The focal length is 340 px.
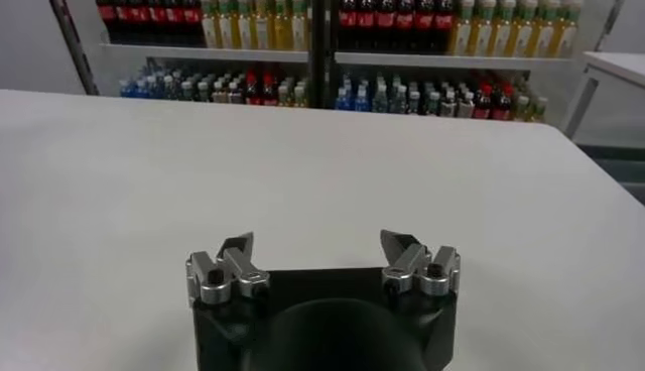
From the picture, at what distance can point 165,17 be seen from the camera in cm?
133.7

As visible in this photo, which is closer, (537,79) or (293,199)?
(293,199)

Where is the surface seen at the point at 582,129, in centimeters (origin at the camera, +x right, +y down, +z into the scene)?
(163.5, -38.2, 211.5)

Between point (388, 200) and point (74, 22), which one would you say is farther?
point (74, 22)

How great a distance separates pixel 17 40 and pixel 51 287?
266.2 centimetres

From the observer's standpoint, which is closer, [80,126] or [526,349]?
[526,349]

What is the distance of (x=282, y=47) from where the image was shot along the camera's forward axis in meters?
1.361

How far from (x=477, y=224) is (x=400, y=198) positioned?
90 mm

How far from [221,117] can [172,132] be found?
0.085m

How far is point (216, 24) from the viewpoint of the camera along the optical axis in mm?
1337

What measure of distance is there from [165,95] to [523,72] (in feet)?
5.585

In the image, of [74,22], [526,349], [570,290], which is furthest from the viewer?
[74,22]

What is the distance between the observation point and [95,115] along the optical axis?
1.956ft

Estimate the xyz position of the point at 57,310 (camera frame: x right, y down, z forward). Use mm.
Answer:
(-221, 99, 273)

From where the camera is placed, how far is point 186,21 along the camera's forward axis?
134.0 centimetres

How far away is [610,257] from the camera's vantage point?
329mm

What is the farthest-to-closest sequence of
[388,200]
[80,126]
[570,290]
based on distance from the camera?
[80,126] → [388,200] → [570,290]

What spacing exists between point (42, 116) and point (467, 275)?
0.726 meters

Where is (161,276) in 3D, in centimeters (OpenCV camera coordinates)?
(-15.0, 8.0, 30.4)

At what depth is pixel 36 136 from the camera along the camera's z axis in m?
0.528

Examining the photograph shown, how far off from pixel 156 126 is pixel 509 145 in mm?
572

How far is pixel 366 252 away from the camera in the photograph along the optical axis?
33.2cm

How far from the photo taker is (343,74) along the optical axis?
62.31 inches
